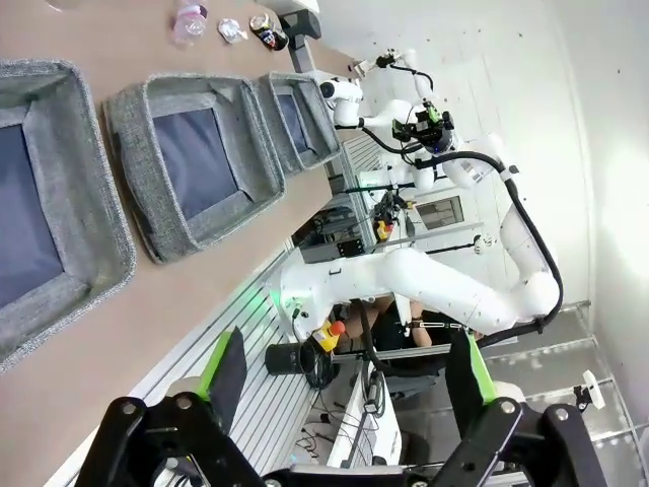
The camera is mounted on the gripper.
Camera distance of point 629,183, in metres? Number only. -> 2.19
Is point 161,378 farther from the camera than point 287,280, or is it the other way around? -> point 287,280
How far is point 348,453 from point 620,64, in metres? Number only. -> 2.89
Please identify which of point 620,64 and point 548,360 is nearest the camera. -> point 620,64
